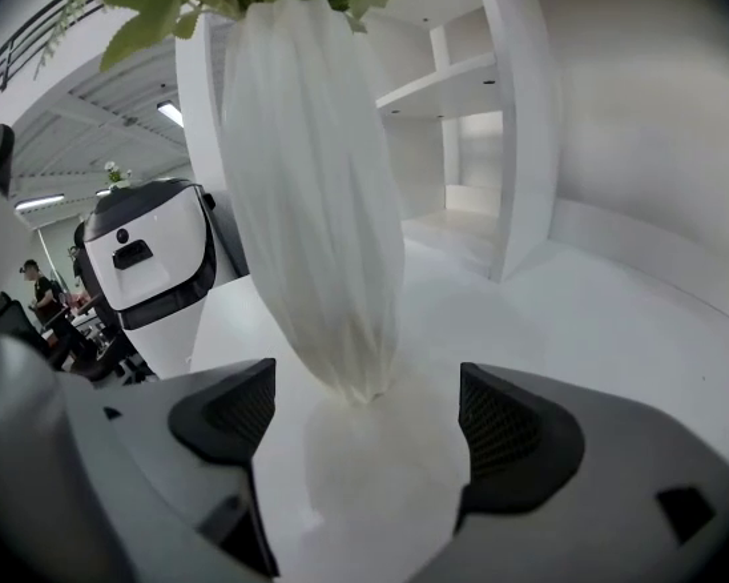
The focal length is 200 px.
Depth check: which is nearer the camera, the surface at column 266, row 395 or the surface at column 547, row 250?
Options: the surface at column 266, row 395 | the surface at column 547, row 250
the surface at column 266, row 395
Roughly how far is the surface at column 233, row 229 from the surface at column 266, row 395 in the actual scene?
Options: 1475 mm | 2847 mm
1475 mm
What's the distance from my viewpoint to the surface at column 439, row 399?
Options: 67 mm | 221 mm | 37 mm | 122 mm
122 mm
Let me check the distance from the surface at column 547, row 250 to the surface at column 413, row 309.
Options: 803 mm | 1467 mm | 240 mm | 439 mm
240 mm
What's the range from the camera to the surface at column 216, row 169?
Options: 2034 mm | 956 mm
956 mm
